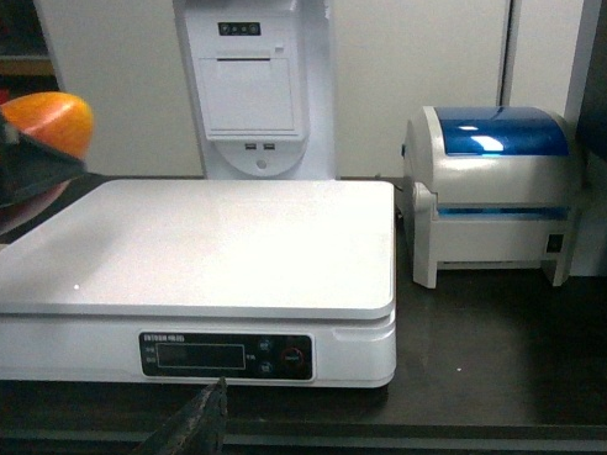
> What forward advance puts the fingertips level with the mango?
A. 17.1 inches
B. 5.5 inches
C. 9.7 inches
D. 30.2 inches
C
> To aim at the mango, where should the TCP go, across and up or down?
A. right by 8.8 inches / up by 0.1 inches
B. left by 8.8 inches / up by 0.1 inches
B
